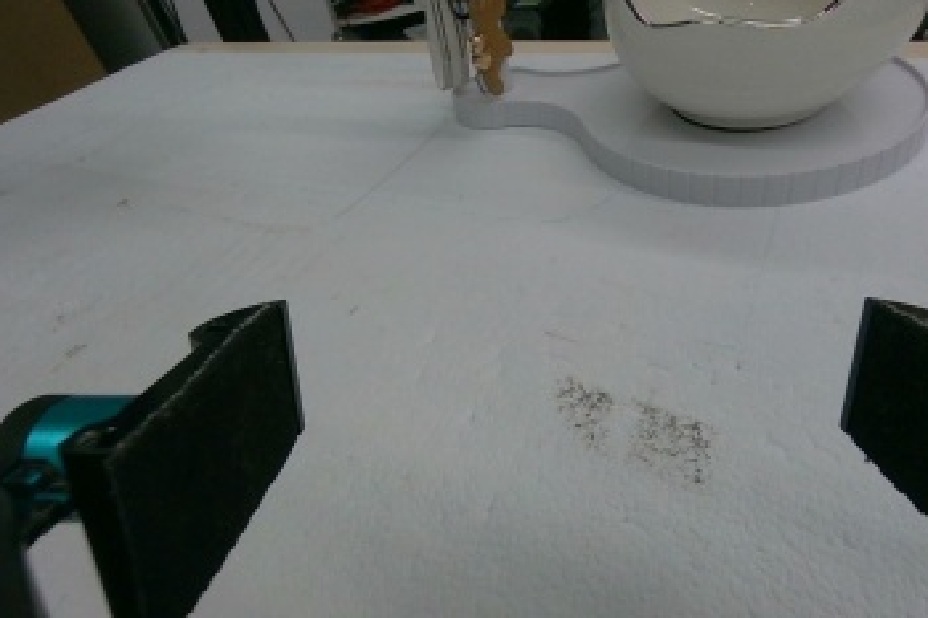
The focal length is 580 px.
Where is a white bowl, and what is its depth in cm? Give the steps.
Position in the image: (746, 51)
Endpoints: (619, 55), (892, 55)
Size in pixels = 892 − 619 = 273 px
Physical size ≈ 11.0 cm
Depth = focal length × physical size / size in pixels = 580 × 11.0 / 273 = 23.4 cm
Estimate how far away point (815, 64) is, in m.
0.22
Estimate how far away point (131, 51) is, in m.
1.84
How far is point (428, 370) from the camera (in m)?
0.21
